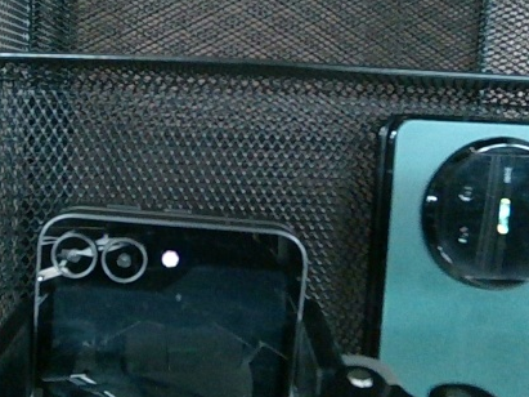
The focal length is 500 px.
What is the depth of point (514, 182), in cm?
14.9
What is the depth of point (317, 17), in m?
0.28
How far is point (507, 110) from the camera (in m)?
0.16
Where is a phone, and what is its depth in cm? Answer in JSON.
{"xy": [169, 313], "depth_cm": 13.4}
